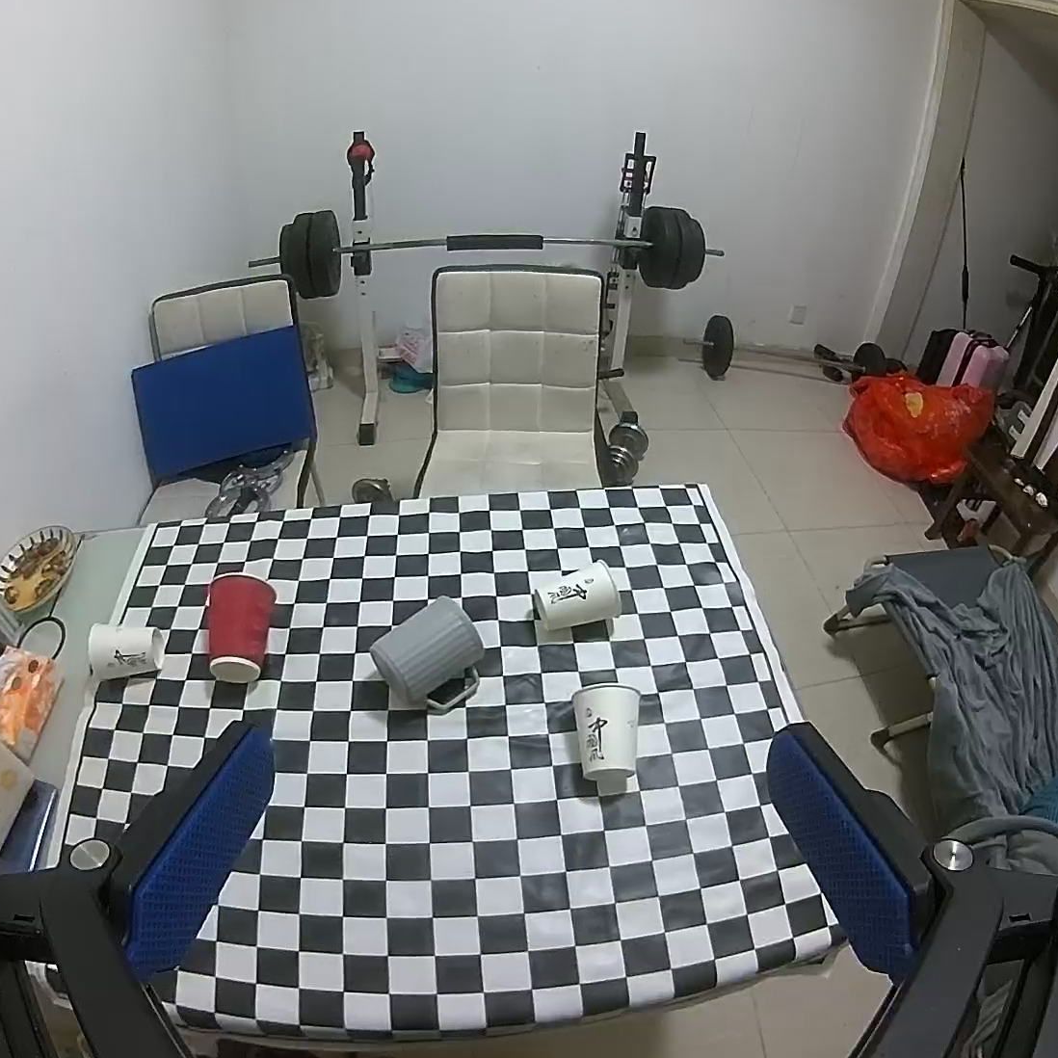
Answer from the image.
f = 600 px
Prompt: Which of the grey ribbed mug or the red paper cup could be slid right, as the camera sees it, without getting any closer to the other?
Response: the grey ribbed mug

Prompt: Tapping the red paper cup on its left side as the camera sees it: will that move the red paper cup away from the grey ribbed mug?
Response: no

